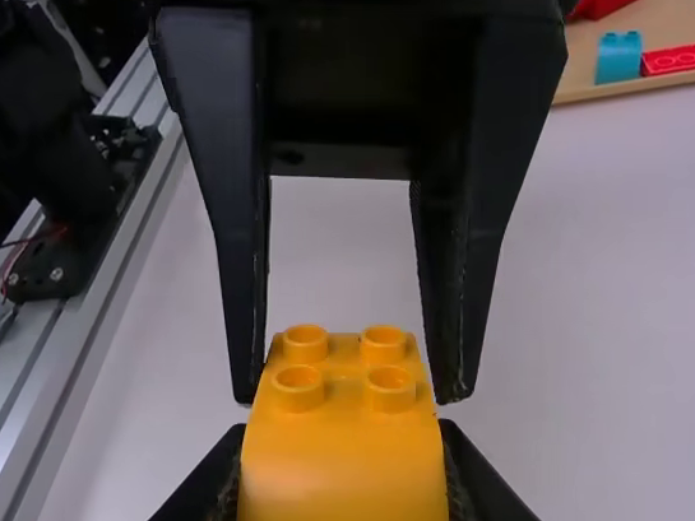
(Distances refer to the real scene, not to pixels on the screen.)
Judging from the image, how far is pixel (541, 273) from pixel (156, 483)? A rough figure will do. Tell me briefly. Approximately 269 millimetres.
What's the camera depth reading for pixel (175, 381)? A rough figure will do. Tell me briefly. Somewhere near 335 millimetres.
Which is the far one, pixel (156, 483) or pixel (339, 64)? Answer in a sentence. Pixel (156, 483) is farther.
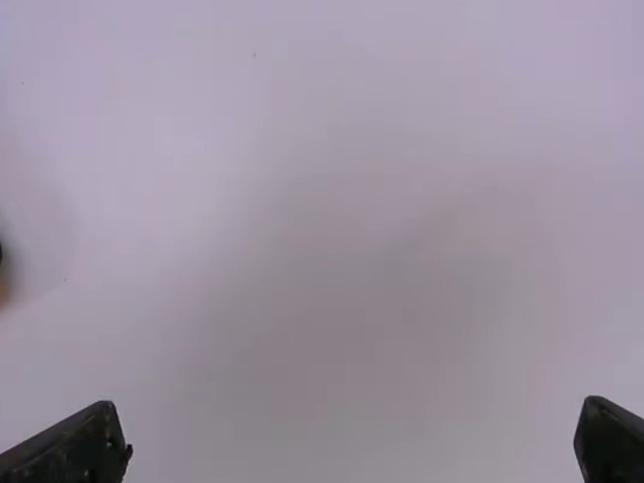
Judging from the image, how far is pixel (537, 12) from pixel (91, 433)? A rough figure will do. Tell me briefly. Approximately 199 millimetres.
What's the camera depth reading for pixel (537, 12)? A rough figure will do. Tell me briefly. Somewhere near 178 millimetres.
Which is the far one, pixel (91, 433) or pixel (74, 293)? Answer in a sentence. Pixel (74, 293) is farther.
